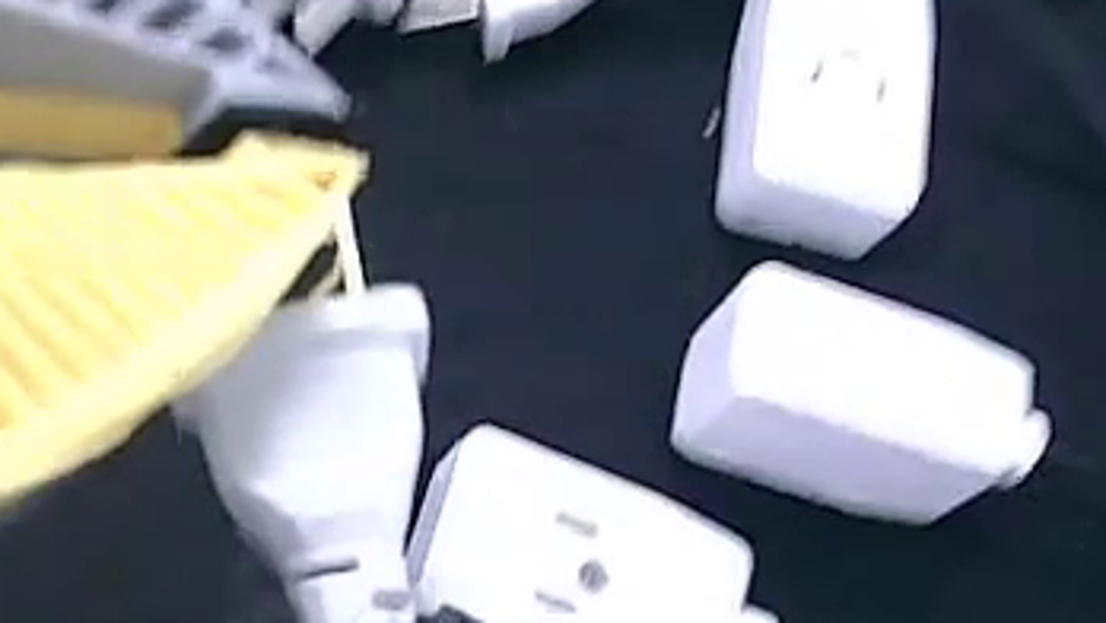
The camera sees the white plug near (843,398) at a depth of 212 mm.
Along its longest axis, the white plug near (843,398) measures 54 mm.
